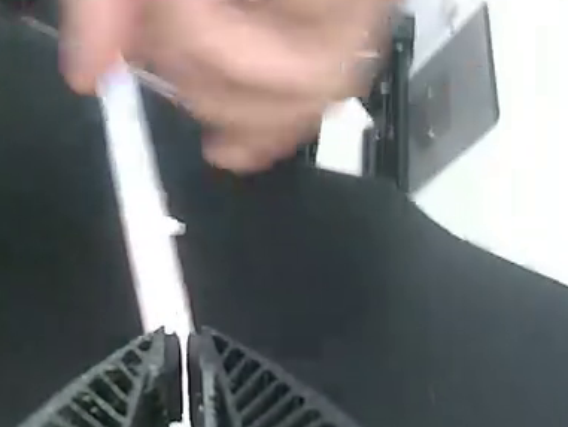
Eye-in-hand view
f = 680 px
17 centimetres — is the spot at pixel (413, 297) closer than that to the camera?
No

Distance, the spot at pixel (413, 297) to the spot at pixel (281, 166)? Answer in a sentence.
From the spot at pixel (413, 297) to the spot at pixel (281, 166) it is 6.4 centimetres.

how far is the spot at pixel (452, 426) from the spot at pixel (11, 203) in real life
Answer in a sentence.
The direct distance between the spot at pixel (11, 203) and the spot at pixel (452, 426) works out to 15.0 centimetres.

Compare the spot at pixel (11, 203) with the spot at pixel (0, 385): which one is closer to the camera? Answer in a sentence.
For the spot at pixel (11, 203) versus the spot at pixel (0, 385), closer to the camera is the spot at pixel (0, 385).

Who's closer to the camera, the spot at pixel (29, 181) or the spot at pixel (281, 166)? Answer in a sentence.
Depth-wise, of the spot at pixel (29, 181) and the spot at pixel (281, 166), the nearer is the spot at pixel (29, 181).

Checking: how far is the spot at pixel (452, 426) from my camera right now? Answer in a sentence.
Relative to the camera, the spot at pixel (452, 426) sits at a depth of 21.5 centimetres.

